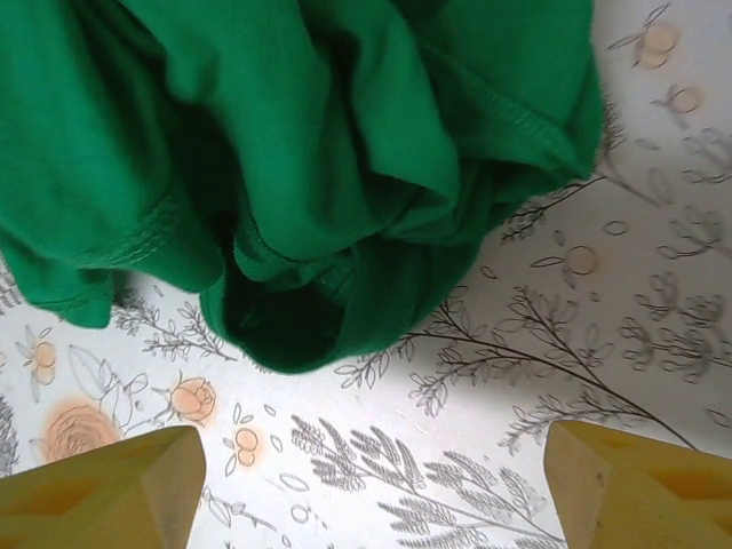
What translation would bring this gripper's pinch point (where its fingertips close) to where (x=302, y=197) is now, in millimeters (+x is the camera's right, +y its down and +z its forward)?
(-15, -52, 1)

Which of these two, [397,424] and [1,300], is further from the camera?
[1,300]

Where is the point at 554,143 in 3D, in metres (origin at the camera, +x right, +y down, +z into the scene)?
(0.046, -0.033, 0.112)

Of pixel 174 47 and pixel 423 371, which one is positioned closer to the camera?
pixel 174 47

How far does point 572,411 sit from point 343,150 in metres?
0.105

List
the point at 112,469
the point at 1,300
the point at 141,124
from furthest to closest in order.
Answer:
the point at 1,300
the point at 141,124
the point at 112,469

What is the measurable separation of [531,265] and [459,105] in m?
0.056

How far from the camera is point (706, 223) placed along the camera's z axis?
12.8cm

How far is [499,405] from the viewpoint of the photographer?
0.141 metres

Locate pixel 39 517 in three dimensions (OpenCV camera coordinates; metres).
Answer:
(-0.045, 0.034, 0.061)

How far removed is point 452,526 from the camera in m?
0.144

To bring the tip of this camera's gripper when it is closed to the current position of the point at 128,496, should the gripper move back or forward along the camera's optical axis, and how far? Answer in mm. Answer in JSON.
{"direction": "back", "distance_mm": 27}

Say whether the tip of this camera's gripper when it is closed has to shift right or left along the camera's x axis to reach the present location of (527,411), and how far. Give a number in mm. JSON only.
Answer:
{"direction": "right", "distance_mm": 48}

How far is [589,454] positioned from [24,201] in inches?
4.53

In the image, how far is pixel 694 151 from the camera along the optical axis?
0.423 ft

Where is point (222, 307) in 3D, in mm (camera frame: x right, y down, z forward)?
(-44, 10, 134)

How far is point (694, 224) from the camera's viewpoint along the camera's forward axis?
129 millimetres

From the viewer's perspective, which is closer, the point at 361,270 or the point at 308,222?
the point at 308,222

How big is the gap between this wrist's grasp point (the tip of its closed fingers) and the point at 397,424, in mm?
58

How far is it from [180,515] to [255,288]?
7.6 cm

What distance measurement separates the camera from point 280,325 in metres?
0.147

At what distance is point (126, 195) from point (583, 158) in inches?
4.36

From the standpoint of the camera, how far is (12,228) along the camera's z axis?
0.290 ft

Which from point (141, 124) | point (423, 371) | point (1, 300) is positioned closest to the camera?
point (141, 124)

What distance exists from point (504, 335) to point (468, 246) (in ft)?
0.106

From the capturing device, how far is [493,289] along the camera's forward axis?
143 mm

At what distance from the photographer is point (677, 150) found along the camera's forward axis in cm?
13.0
